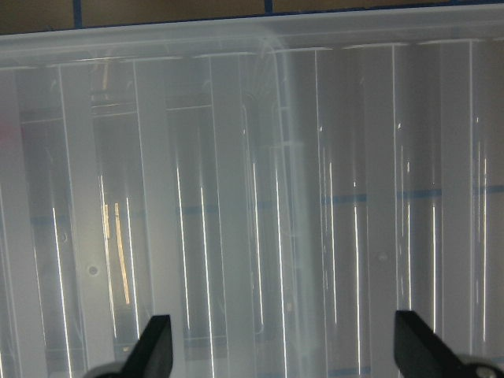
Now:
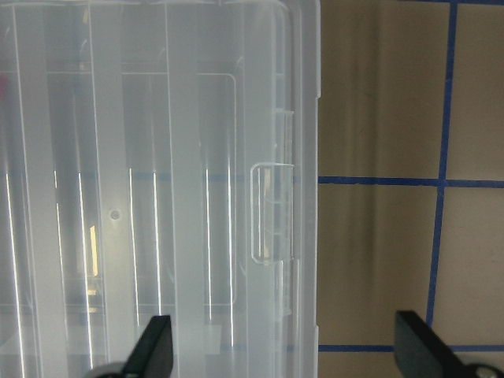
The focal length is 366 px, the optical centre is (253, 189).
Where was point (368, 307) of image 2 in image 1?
hidden
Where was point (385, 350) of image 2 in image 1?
hidden
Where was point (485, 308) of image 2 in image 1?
out of view
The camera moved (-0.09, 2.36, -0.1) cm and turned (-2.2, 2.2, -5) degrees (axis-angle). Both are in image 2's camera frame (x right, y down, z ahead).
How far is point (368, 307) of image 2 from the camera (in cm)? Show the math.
In image 1: hidden, so can't triangulate
Estimated depth ≈ 51.2 cm
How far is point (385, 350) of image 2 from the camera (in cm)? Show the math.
In image 1: hidden, so can't triangulate
Estimated depth ≈ 52.1 cm
